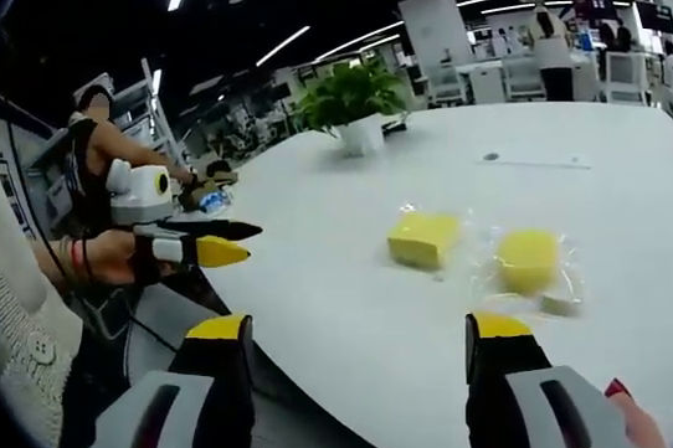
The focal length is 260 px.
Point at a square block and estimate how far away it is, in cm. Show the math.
Location: (425, 238)
Edges: (387, 236), (454, 244)
Size in pixels = sqrt((454 - 387)^2 + (244 - 236)^2) = 67 px
Actual size ≈ 9.7 cm
Depth = focal length * actual size / size in pixels = 260 * 9.7 / 67 = 37.6 cm
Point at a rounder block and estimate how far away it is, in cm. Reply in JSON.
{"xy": [532, 259], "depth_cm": 24.5}
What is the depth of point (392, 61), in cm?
509.9
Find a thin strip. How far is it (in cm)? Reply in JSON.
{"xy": [543, 165], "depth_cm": 45.7}
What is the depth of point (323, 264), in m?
0.443
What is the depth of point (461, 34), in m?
4.275
